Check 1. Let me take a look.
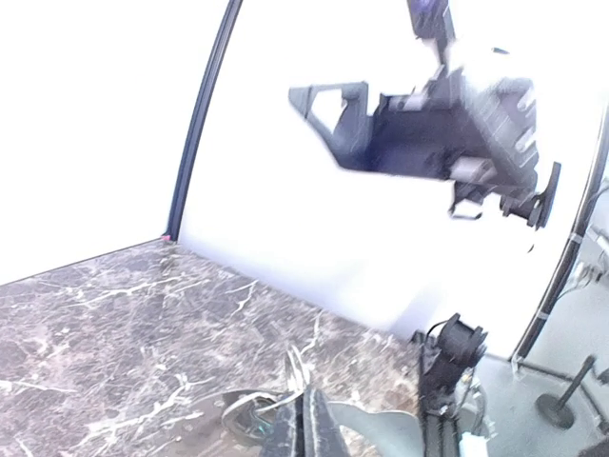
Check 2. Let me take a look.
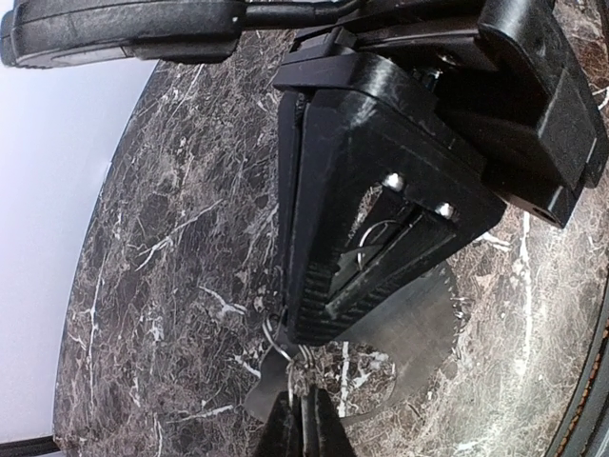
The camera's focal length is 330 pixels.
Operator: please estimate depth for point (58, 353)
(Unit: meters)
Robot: 0.500 m
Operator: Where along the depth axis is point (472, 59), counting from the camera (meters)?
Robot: 0.048 m
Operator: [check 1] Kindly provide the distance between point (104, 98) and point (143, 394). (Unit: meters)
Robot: 0.544 m
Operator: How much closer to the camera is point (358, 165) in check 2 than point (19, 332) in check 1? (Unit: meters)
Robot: 0.270 m
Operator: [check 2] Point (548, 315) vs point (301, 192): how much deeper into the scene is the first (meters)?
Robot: 0.139 m
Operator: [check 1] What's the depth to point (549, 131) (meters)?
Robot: 0.569 m
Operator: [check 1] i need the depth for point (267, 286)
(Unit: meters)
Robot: 0.764 m
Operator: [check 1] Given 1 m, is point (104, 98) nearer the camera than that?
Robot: yes
